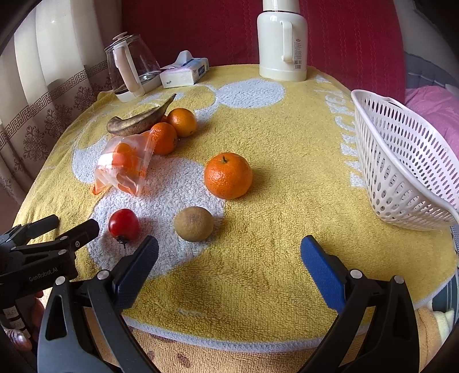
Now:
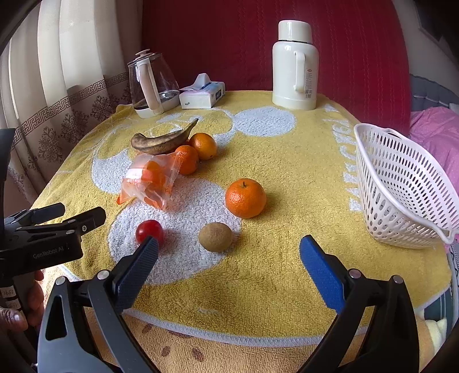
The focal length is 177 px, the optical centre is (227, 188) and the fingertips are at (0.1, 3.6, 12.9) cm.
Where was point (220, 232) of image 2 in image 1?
[198, 218]
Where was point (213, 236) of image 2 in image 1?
[189, 223]
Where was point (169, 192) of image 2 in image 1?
[144, 175]
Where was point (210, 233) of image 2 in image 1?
[186, 220]
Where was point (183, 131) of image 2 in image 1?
[158, 108]
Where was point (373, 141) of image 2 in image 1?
[373, 110]
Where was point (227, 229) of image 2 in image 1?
[205, 214]
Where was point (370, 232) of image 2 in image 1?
[376, 212]
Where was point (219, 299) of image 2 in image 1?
[202, 298]
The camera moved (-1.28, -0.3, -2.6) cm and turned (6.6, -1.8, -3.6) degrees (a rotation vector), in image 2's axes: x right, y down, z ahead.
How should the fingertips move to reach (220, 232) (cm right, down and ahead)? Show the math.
Same point in image 1: (198, 218)
Lens distortion: small
Without the rotation = (198, 218) rotated by (-6.6, 1.8, 3.6) degrees = (200, 238)
Disparity in x = 200 - 220 = -20 px
Pixels from centre = 200 - 227 = -27 px
Depth = (focal length × move right - pixels from centre × move ahead) / disparity = (177 × (-1.28) - (-27) × (-2.6)) / (-20) = (-226.56 - 70.2) / (-20) = -296.76 / (-20) = 14.8 cm
Right of the camera = (x - centre x) × depth / focal length = (220 - 227) × 14.8 / 177 = -0.6 cm
Down from the camera = (y - centre y) × depth / focal length = (232 - 188) × 14.8 / 177 = 3.7 cm
From the fingertips = (right, down, depth) - fingertips = (-0.6, 3.7, 14.8) - (0.1, 3.6, 12.9) = (-0.7, 0.1, 1.9) cm
Would closing now pinch that exact spot? no
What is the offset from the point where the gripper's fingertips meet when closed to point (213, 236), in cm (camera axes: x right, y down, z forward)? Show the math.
Same point in image 1: (189, 223)
Lens distortion: small
Without the rotation = (189, 223) rotated by (-6.6, 1.8, 3.6) degrees = (191, 242)
Disparity in x = 191 - 213 = -22 px
Pixels from centre = 191 - 227 = -36 px
Depth = (focal length × move right - pixels from centre × move ahead) / disparity = (177 × (-1.28) - (-36) × (-2.6)) / (-22) = (-226.56 - 93.6) / (-22) = -320.16 / (-22) = 14.6 cm
Right of the camera = (x - centre x) × depth / focal length = (213 - 227) × 14.6 / 177 = -1.2 cm
Down from the camera = (y - centre y) × depth / focal length = (236 - 188) × 14.6 / 177 = 4.0 cm
From the fingertips = (right, down, depth) - fingertips = (-1.2, 4.0, 14.6) - (0.1, 3.6, 12.9) = (-1.3, 0.4, 1.7) cm
Would closing now pinch that exact spot? no
